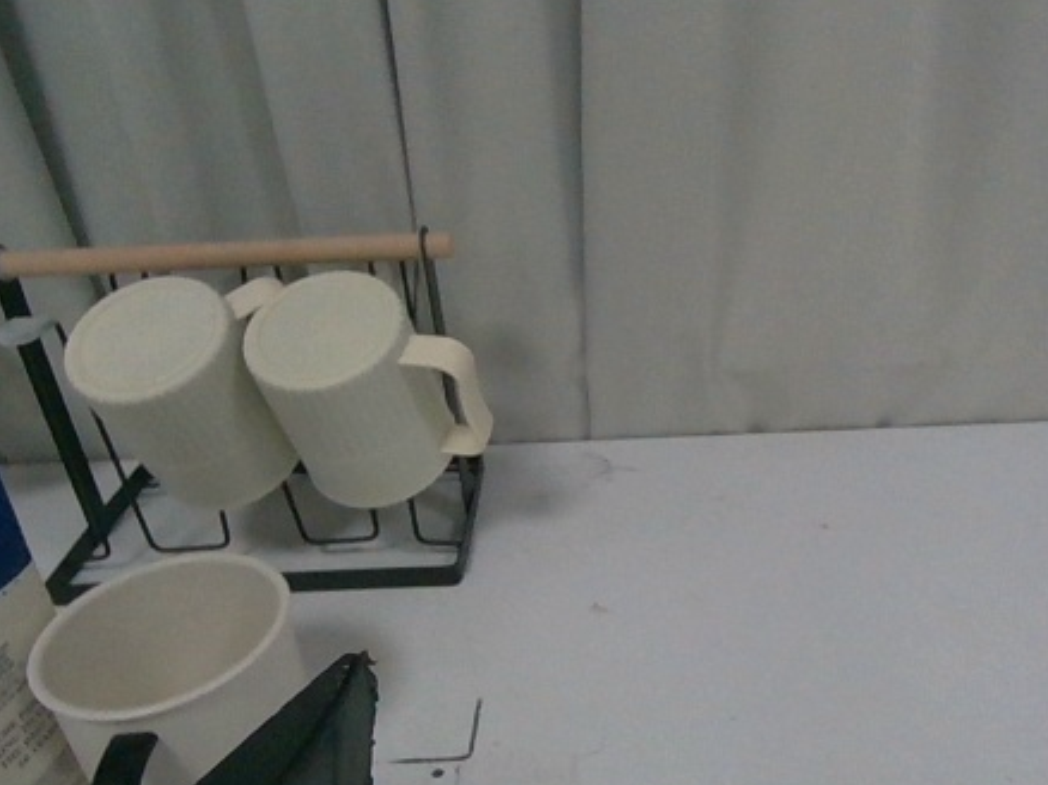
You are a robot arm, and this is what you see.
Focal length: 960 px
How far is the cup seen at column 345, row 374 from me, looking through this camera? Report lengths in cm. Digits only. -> 42
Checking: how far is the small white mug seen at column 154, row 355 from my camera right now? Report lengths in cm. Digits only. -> 42
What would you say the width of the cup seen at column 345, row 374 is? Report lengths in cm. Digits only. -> 8
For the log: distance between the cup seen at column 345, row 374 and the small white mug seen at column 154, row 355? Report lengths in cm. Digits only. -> 9
